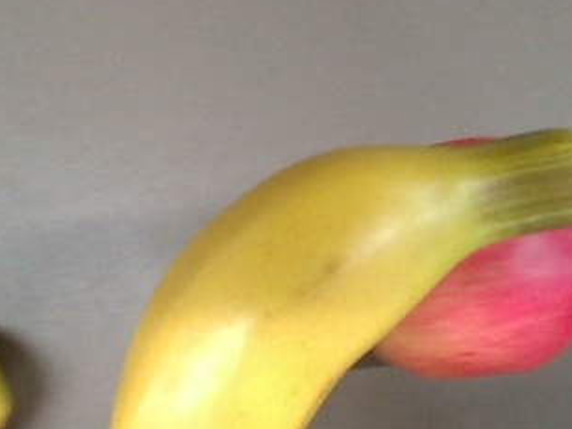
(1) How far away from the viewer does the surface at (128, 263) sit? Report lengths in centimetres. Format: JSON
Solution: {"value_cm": 26}
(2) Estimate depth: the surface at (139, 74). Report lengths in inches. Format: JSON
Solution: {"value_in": 10}
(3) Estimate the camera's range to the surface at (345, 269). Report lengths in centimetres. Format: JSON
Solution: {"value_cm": 12}
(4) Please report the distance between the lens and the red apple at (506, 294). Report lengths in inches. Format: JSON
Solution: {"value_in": 8}
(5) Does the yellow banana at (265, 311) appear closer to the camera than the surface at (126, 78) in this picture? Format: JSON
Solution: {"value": true}
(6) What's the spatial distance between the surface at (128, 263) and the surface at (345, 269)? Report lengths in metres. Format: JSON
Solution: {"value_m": 0.16}
